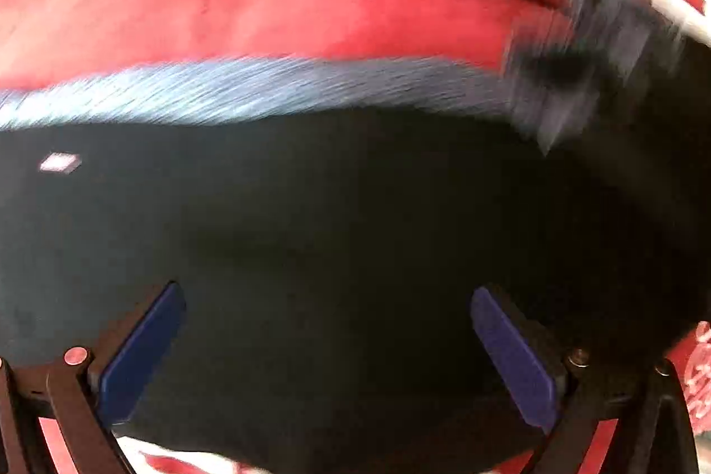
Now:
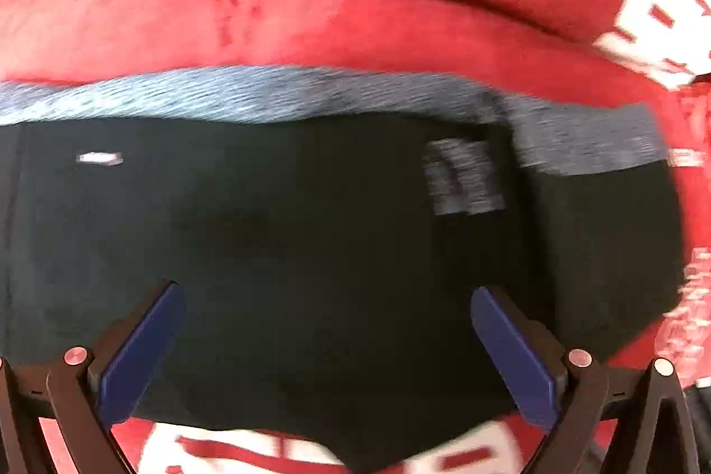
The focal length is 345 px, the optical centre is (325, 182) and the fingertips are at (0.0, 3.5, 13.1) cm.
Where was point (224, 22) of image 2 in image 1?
[202, 16]
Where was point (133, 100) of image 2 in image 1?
[92, 102]
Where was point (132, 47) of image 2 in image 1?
[103, 47]
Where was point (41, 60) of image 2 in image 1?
[22, 65]
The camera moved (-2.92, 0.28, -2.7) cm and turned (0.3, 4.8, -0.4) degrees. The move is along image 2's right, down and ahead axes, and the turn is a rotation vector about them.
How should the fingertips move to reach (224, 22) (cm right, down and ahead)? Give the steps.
Same point in image 1: (202, 16)
Lens distortion: too large to triangulate
Depth by eye ≈ 21.6 cm
Right of the camera ≈ -7.0 cm
Down from the camera ≈ -11.2 cm
From the fingertips = (right, down, depth) − fingertips = (-7.0, -11.2, 21.6) − (0.0, 3.5, 13.1) = (-7.0, -14.7, 8.5) cm
Between the fingers? no
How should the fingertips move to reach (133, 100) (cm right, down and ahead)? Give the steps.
Same point in image 1: (92, 102)
Lens distortion: too large to triangulate
Depth by eye ≈ 18.0 cm
Right of the camera ≈ -11.5 cm
Down from the camera ≈ -4.9 cm
From the fingertips = (right, down, depth) − fingertips = (-11.5, -4.9, 18.0) − (0.0, 3.5, 13.1) = (-11.5, -8.4, 4.9) cm
Between the fingers? no
